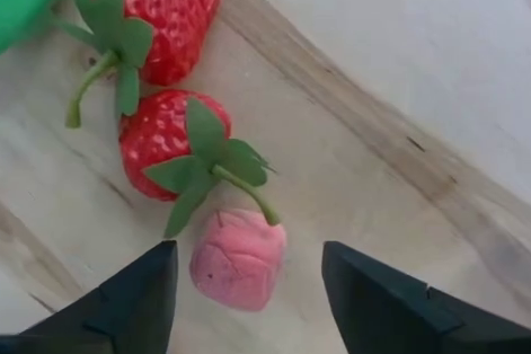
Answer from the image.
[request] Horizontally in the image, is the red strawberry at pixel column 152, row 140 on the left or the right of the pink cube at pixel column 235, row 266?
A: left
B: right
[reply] A
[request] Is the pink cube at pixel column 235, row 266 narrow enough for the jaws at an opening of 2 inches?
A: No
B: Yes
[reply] B
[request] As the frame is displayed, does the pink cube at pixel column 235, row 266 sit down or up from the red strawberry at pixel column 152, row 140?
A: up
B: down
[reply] B
